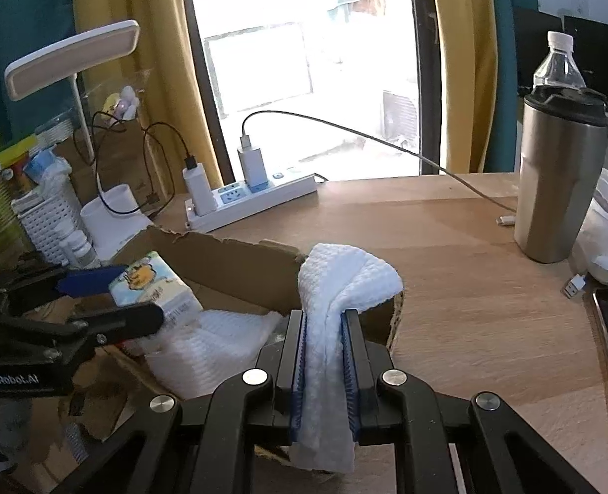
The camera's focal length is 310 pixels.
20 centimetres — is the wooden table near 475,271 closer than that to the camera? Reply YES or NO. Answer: NO.
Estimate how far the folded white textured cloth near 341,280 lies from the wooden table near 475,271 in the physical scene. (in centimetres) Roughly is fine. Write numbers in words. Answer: Nineteen centimetres.
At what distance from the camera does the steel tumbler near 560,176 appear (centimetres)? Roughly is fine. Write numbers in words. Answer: Nineteen centimetres.
